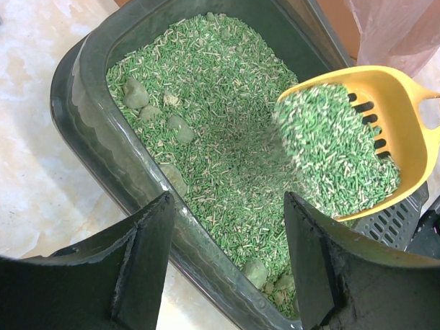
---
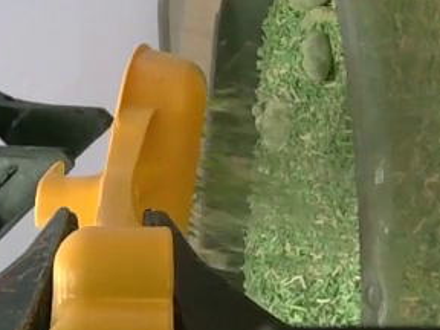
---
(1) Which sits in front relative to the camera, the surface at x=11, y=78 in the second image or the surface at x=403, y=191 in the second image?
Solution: The closer one is the surface at x=403, y=191 in the second image.
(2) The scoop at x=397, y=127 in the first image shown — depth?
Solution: It's 21.3 centimetres away.
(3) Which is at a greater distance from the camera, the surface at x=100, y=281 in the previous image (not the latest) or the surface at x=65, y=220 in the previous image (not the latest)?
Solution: The surface at x=65, y=220 in the previous image (not the latest) is more distant.
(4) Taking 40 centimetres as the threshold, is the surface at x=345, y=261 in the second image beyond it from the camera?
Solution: No
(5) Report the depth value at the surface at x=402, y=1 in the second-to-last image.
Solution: The surface at x=402, y=1 in the second-to-last image sits about 26.4 centimetres away.
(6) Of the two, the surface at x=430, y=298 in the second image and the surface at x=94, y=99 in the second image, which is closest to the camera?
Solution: the surface at x=430, y=298 in the second image
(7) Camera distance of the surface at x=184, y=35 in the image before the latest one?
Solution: Roughly 29.9 centimetres from the viewpoint.
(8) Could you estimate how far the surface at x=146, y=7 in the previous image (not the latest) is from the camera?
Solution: Somewhere near 18.7 centimetres.
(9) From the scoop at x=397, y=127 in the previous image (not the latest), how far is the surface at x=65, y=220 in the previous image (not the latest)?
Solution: Around 28.7 centimetres.
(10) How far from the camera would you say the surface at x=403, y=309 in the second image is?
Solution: About 16.5 centimetres from the camera.
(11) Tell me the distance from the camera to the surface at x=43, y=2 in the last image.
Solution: It's roughly 83.4 centimetres from the lens.
